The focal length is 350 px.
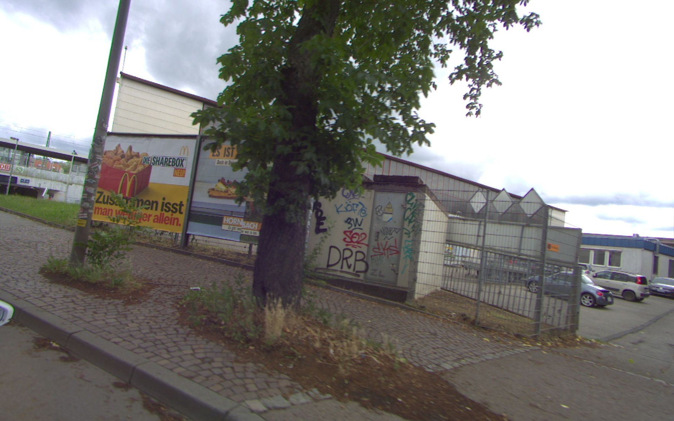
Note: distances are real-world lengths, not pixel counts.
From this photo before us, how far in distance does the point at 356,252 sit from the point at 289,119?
16.6ft

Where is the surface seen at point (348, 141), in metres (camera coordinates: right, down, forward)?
(0.12, -0.91, 4.22)

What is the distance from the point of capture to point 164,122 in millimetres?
23768

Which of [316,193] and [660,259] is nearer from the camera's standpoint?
[316,193]

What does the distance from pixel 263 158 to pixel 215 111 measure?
28.4 inches

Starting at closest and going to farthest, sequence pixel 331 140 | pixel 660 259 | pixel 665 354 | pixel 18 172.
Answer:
pixel 331 140 → pixel 665 354 → pixel 660 259 → pixel 18 172

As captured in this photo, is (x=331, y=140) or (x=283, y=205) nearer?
(x=283, y=205)

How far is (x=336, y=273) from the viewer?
8.42 metres

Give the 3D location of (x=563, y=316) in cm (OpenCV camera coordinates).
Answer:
(454, 188, 699)

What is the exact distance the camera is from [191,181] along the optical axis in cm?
942

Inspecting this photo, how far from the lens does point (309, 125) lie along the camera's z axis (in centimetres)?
409

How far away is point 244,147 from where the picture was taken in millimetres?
3540

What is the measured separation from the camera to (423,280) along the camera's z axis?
8.34 m

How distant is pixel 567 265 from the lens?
7.04 metres

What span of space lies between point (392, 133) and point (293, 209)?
4.61 ft

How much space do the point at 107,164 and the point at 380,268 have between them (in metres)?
8.82

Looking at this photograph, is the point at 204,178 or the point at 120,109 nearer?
the point at 204,178

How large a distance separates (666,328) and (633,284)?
878cm

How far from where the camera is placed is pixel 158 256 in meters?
8.41

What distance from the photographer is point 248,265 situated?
332 inches

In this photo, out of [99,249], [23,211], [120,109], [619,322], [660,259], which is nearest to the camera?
[99,249]

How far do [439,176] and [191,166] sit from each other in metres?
31.9

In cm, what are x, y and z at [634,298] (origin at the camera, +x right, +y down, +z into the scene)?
(1650, 422, 1929)
